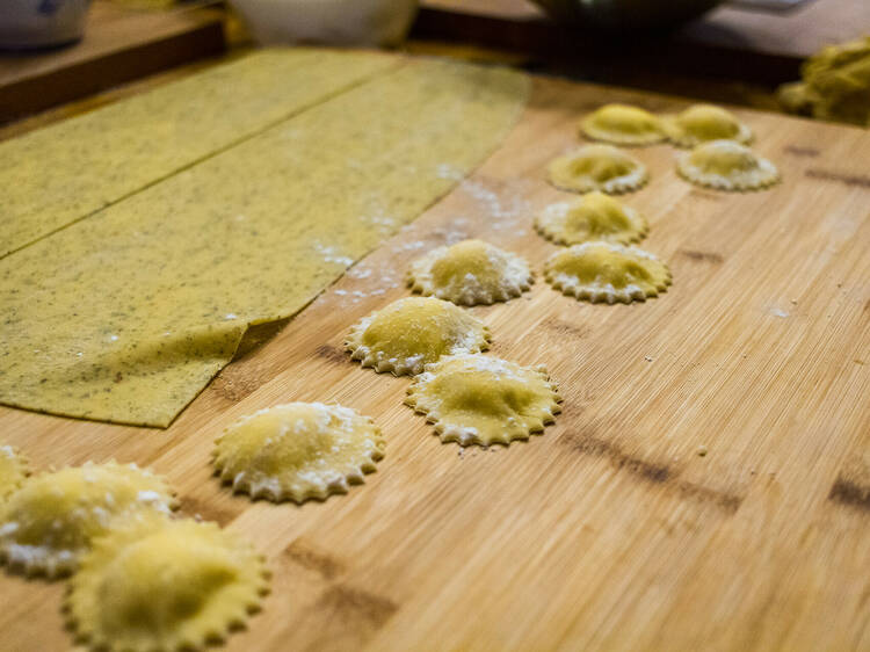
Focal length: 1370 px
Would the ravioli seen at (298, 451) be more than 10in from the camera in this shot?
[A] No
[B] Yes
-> B
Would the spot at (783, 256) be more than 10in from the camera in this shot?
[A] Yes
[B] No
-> A
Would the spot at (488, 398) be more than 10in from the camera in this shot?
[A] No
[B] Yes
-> B
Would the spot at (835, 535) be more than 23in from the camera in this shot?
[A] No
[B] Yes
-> A
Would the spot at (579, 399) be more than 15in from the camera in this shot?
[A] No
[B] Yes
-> B
